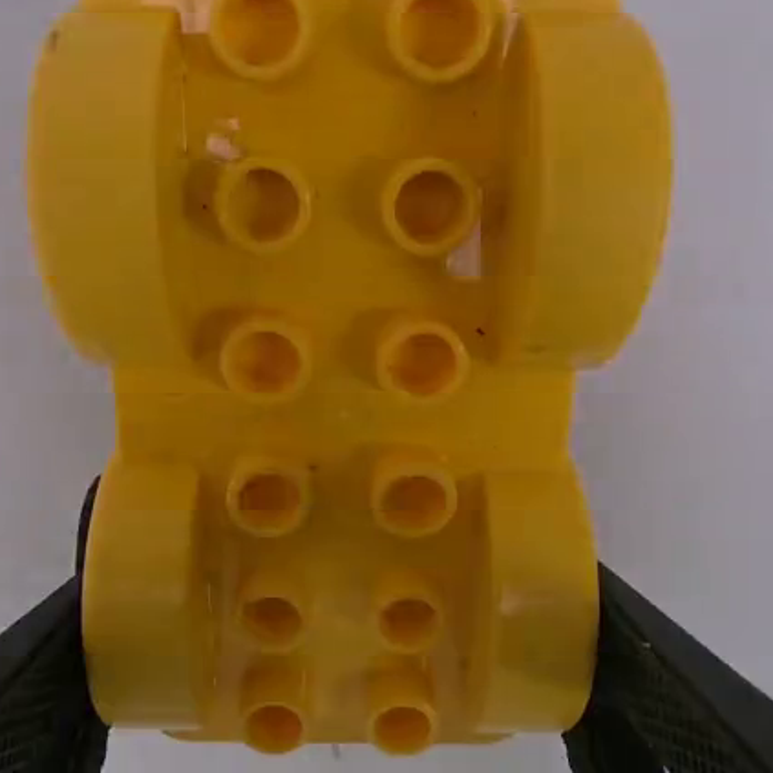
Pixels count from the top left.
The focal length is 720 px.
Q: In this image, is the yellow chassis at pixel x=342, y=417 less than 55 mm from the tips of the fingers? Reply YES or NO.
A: YES
